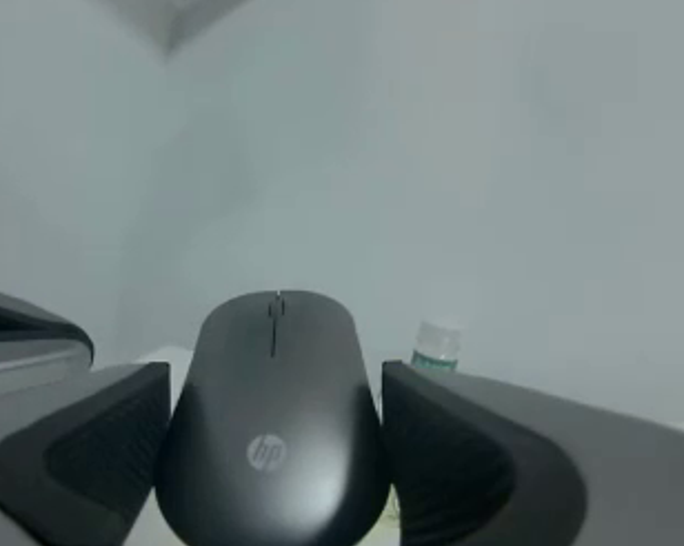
### How far away from the viewer does the dark grey computer mouse at (272, 425) sit, in centimeters? Leave out the unit.
8.3

### Between the surface at (94, 103) and the green label at (434, 347), what's closest to the camera?
green label at (434, 347)

### The dark grey computer mouse at (272, 425) is how far from the green label at (434, 347), in centimeters? Leave out the unit.
24.3

### How far from the camera would you say the surface at (449, 200) is, in centimeters? Leave out the unit.
71.3

